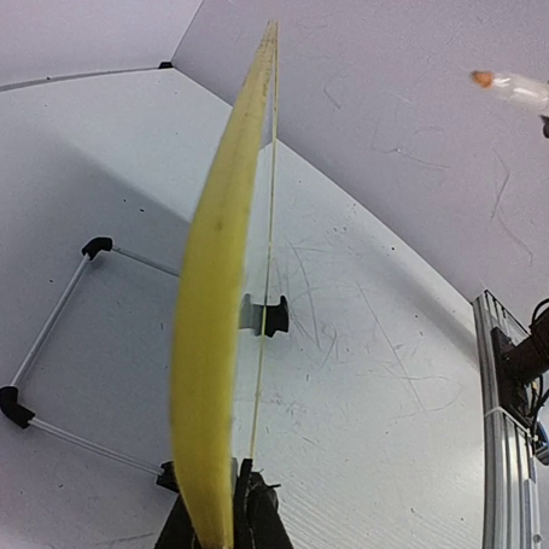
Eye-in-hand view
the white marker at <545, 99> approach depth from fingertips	4 cm
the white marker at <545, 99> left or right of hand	right
